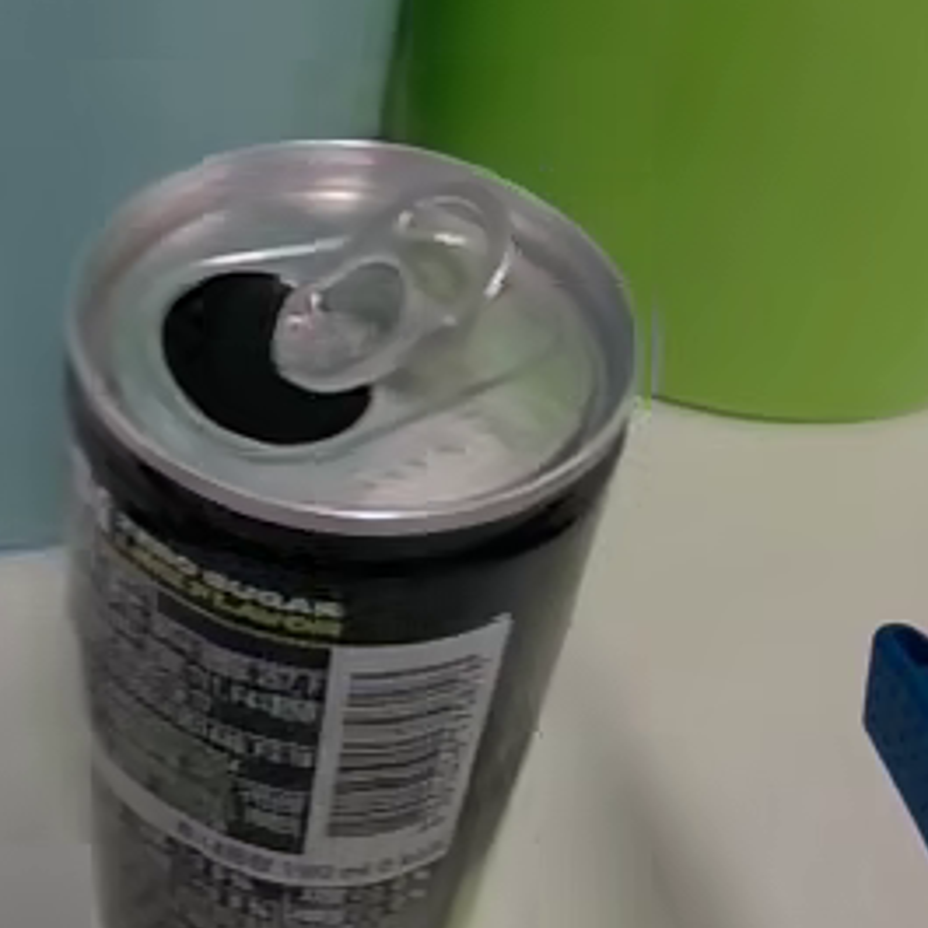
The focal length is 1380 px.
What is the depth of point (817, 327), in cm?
25.5
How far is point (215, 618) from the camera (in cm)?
11.6
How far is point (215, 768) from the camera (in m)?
0.131
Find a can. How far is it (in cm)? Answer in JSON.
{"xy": [337, 499], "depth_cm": 10.9}
